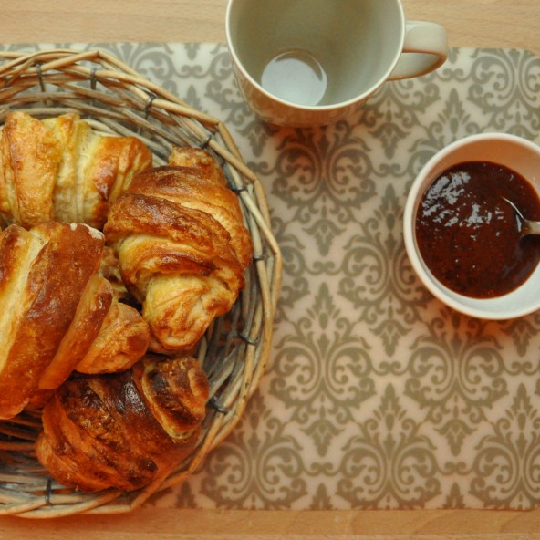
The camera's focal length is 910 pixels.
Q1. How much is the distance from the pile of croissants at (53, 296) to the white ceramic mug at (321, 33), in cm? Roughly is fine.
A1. Best guess: 24 cm.

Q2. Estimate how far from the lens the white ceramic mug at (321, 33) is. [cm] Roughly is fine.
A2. Around 55 cm.

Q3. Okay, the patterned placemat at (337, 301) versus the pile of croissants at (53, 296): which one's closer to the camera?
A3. The pile of croissants is nearer.

